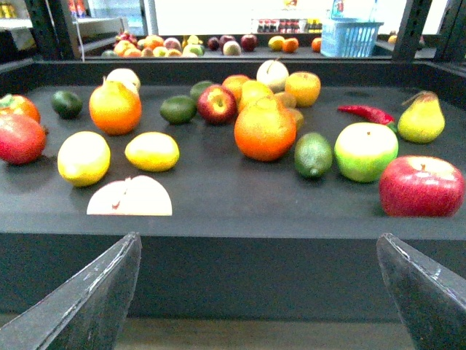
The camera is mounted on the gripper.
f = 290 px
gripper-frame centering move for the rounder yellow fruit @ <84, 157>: left: 21.0 centimetres, down: 10.1 centimetres
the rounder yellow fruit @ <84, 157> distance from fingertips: 36.1 centimetres
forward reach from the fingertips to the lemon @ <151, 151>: 31.4 centimetres
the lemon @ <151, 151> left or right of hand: left
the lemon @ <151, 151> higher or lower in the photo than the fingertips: higher
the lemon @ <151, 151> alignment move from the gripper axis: left: 13.0 centimetres, down: 10.9 centimetres
